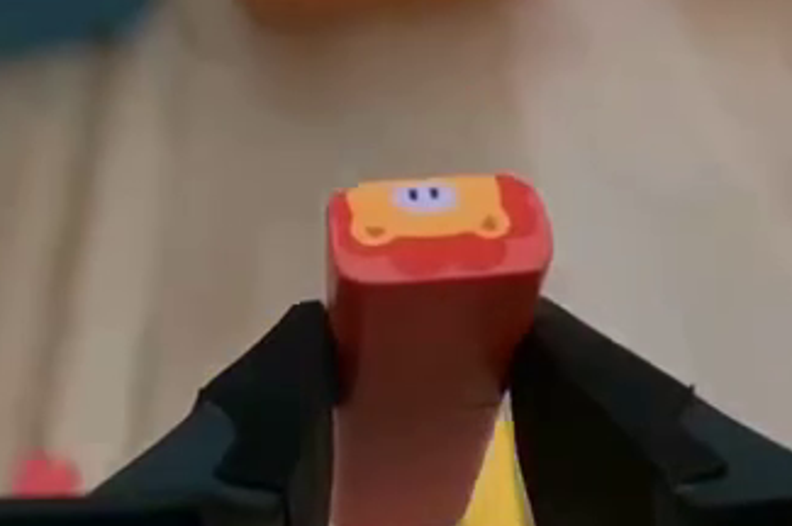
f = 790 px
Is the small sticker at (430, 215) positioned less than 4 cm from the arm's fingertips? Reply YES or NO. YES
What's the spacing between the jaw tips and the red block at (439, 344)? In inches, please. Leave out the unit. 0.7
